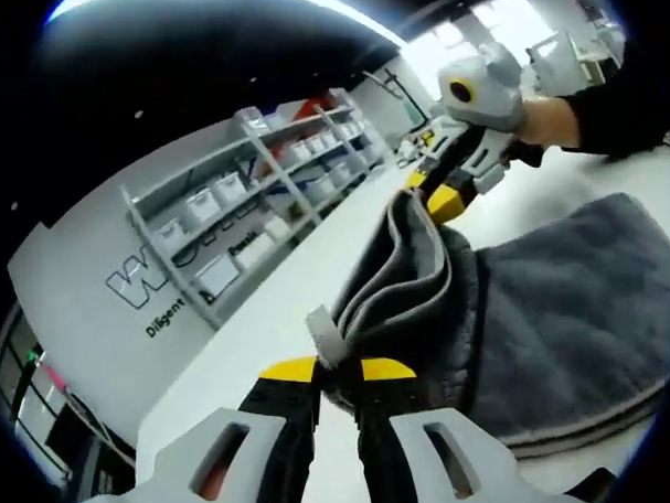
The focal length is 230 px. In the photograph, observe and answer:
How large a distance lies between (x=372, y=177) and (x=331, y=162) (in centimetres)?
290.3

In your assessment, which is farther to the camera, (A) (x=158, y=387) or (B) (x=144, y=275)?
(B) (x=144, y=275)

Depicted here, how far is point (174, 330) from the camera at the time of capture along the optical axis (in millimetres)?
1845

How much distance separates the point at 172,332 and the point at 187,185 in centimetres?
152.2

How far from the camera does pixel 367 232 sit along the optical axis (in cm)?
57.5

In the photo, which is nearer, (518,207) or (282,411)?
(282,411)

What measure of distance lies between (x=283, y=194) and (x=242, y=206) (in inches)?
24.98

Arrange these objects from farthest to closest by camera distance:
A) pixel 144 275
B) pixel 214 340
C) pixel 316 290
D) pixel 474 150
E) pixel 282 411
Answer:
1. pixel 144 275
2. pixel 214 340
3. pixel 316 290
4. pixel 474 150
5. pixel 282 411

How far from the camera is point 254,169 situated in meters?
2.934

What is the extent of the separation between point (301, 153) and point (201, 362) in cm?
273.9

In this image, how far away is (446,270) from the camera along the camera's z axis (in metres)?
0.149

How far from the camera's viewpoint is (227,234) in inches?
99.60

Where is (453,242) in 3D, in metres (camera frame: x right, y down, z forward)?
(0.105, -0.008, 0.190)

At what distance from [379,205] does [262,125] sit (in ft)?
8.163

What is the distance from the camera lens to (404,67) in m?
4.081

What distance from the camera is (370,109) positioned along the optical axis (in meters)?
4.935

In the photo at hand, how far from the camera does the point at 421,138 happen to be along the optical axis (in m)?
1.177

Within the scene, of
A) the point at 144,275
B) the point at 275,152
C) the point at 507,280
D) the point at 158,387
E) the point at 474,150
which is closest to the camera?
the point at 507,280

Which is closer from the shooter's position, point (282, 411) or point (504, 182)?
point (282, 411)

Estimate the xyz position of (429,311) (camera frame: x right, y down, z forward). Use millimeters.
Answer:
(61, 39, 140)

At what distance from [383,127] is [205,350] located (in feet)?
18.781

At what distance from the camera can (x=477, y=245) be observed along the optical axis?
0.249m

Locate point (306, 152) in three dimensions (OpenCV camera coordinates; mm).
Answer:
(-372, -1288, 2856)
